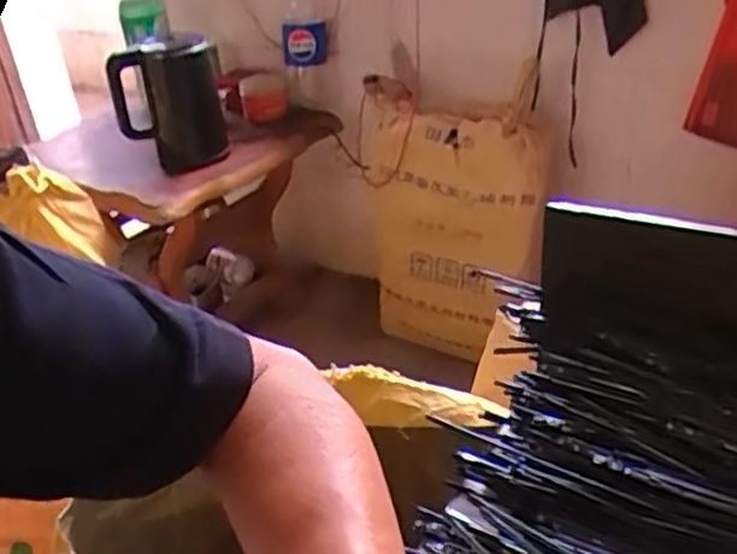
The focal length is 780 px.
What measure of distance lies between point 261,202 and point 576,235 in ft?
4.830

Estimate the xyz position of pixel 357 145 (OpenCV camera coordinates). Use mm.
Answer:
(-25, -284, 1675)

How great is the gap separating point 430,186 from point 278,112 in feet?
1.405

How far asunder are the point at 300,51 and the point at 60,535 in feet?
4.451

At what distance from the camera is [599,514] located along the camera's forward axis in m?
0.377

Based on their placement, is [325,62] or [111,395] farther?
[325,62]

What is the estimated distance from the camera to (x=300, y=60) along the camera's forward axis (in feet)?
5.515

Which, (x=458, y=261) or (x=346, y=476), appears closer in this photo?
(x=346, y=476)

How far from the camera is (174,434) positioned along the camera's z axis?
0.963ft

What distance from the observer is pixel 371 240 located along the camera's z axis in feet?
5.897

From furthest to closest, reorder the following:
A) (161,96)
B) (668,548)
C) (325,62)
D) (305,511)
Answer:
(325,62) > (161,96) > (668,548) > (305,511)

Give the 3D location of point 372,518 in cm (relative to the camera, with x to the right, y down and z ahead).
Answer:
(0.1, 8.3, 26.7)

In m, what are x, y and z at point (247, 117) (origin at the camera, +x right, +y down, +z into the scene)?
(-0.268, -0.353, 1.721)

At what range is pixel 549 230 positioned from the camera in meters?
0.503

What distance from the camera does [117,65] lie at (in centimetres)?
142.3

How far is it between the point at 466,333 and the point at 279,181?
1.845 feet

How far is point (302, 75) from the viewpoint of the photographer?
5.781 feet

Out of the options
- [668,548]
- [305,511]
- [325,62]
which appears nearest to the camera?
[305,511]

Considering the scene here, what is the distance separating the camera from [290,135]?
1.696m

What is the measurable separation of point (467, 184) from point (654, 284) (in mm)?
956

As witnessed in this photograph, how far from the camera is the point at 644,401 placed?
15.80 inches

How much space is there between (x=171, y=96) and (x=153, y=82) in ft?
0.159

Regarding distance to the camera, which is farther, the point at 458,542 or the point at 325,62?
the point at 325,62
